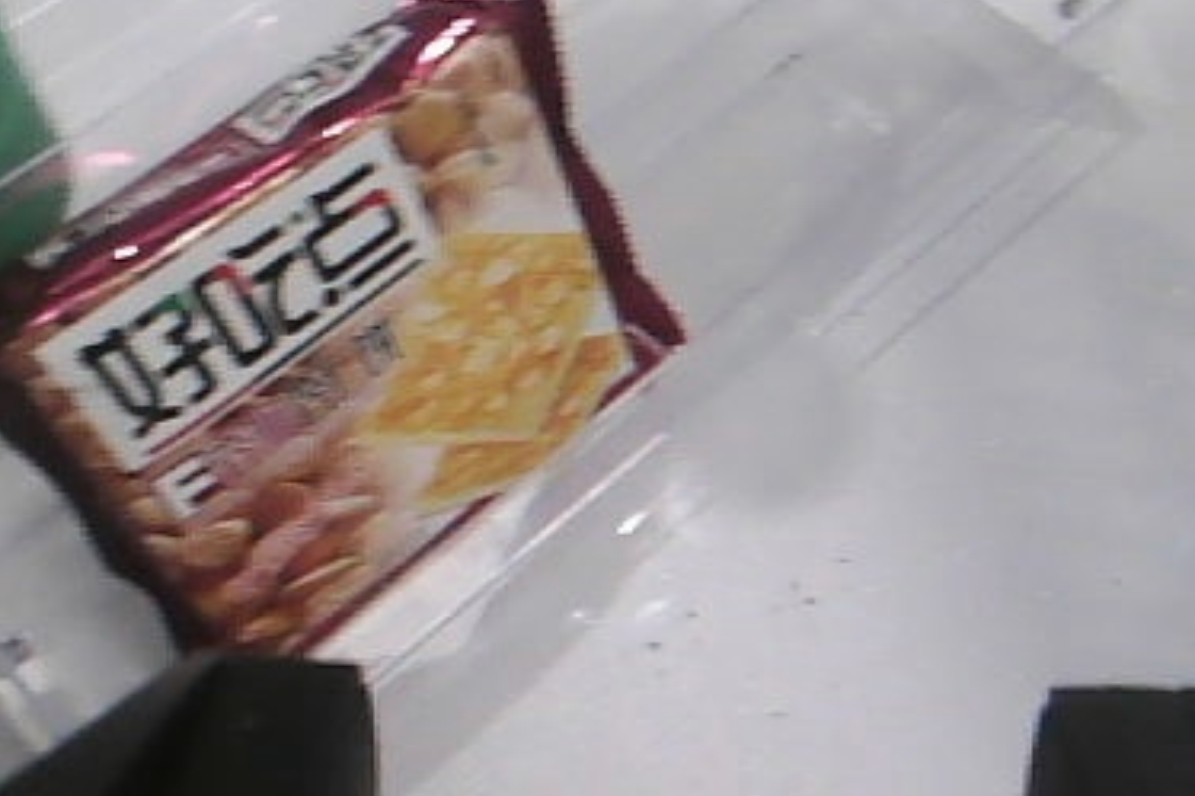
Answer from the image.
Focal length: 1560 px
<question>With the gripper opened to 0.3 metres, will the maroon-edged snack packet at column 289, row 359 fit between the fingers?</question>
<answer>Yes</answer>
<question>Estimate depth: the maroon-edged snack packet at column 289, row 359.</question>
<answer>~0.333 metres</answer>
